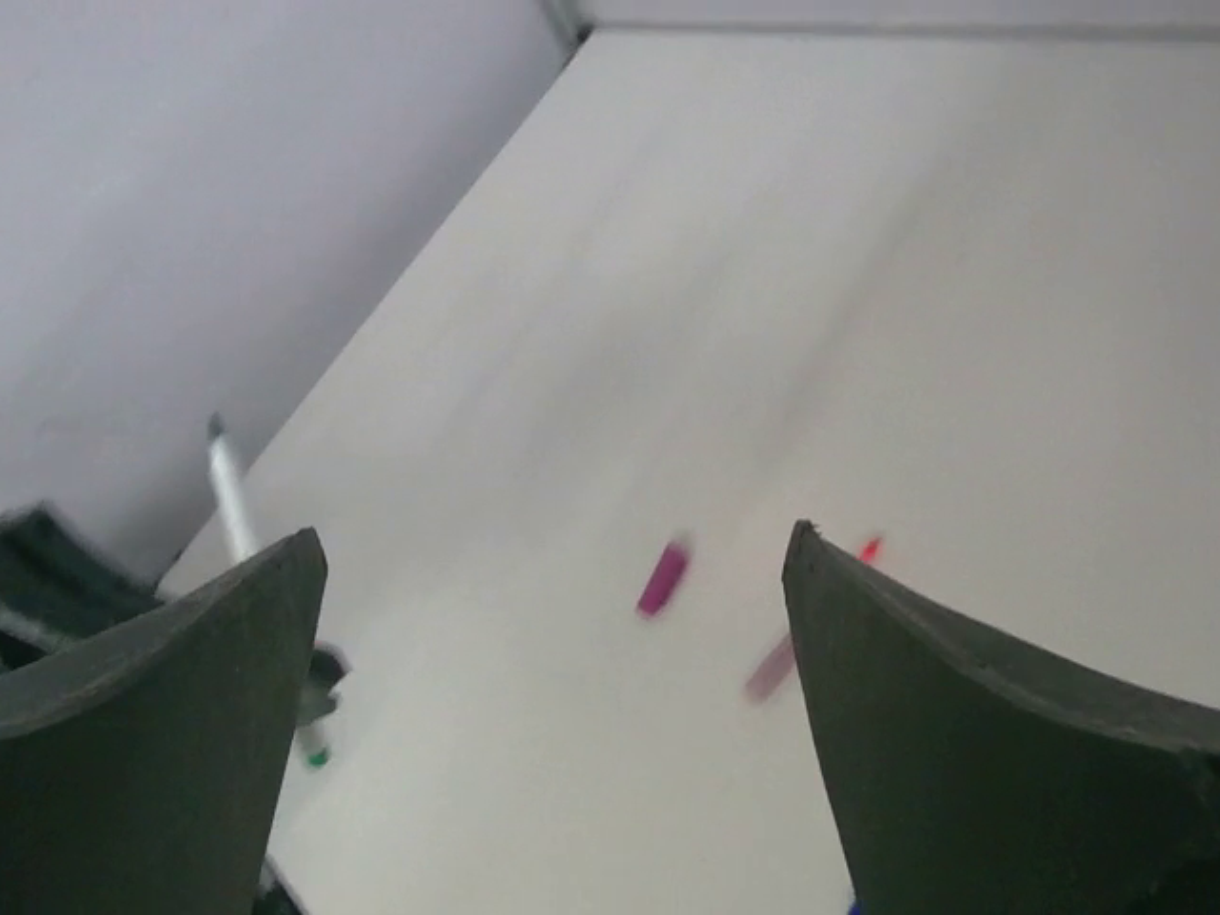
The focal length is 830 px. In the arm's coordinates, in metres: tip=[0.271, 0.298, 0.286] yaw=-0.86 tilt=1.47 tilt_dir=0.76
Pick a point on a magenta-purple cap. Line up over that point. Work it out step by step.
Magenta-purple cap: at (664, 578)
Spot straight below the gripper: (863, 799)
Error right in the image ≈ -0.084 m
Error up in the image ≈ 0.123 m
Image right, in the arm's axes = (cos(yaw), sin(yaw)) = (cos(-0.86), sin(-0.86)) = (0.652, -0.758)
Image up, in the arm's axes = (-sin(yaw), cos(yaw)) = (0.758, 0.652)
Move = error right * image right + error up * image up = -0.084 * (0.652, -0.758) + 0.123 * (0.758, 0.652) = (0.038, 0.144) m
Target = tip + move = (0.271, 0.298) + (0.038, 0.144) = (0.309, 0.442) m
Distance to move = sqrt(0.038^2 + 0.144^2) = 0.149 m
Lined up to begin with (within 0.02 m)? 0.149 >= 0.02, so no
